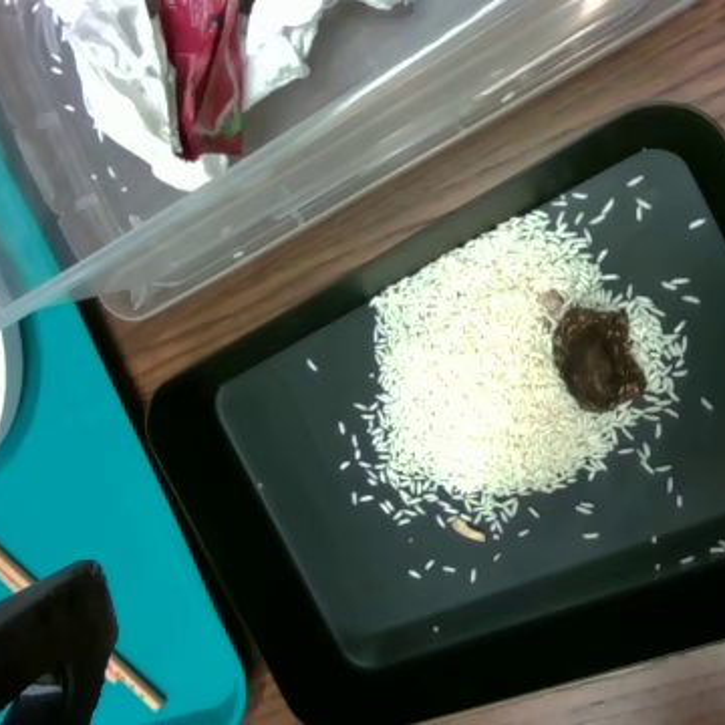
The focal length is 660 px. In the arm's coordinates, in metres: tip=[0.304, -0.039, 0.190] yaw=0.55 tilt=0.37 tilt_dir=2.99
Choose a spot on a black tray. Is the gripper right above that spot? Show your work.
Black tray: pixel (393, 647)
Where the gripper would land: (553, 362)
Offset right in the picture ≈ -0.074 m
Offset up in the picture ≈ -0.154 m
Picture right, in the arm's axes = (cos(yaw), sin(yaw)) = (cos(0.55), sin(0.55)) = (0.853, 0.523)
Picture up, in the arm's axes = (-sin(yaw), cos(yaw)) = (-0.523, 0.853)
Move = offset right × picture right + offset up × picture up = -0.074 × (0.853, 0.523) + (-0.154) × (-0.523, 0.853) = (0.017, -0.170) m
Target = tip + move = (0.304, -0.039) + (0.017, -0.170) = (0.321, -0.209) m
Length of the move = √(0.017² + (-0.170)²) = 0.171 m
Lined up (within 0.02 m)? 0.171 ≥ 0.02, so no
